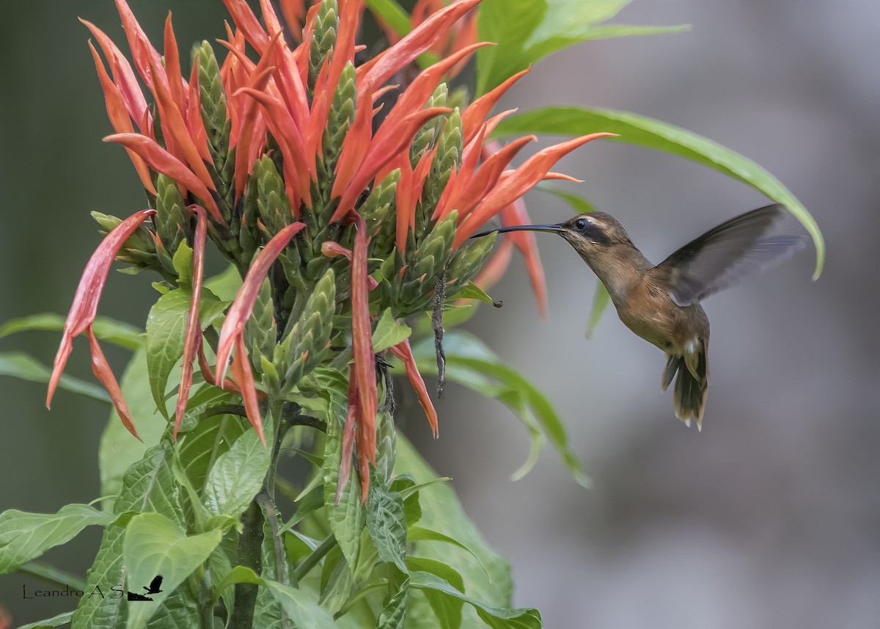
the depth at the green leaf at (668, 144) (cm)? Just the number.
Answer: 38.5
